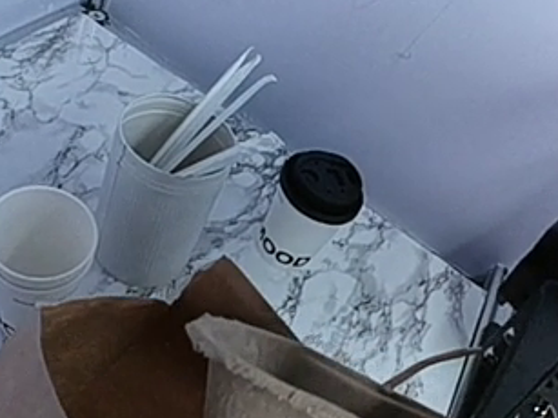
Query: How far is the surface at column 482, row 6 away from the surface at column 99, row 11? Give it in mm. Just the number.
Result: 562
Query: How far does the camera sit from the surface at column 489, row 159? Give it in mm. Just the number.
Result: 754
Query: What depth would a depth sensor at the camera report for the surface at column 520, row 188? Give it in mm. Just the number.
Result: 752
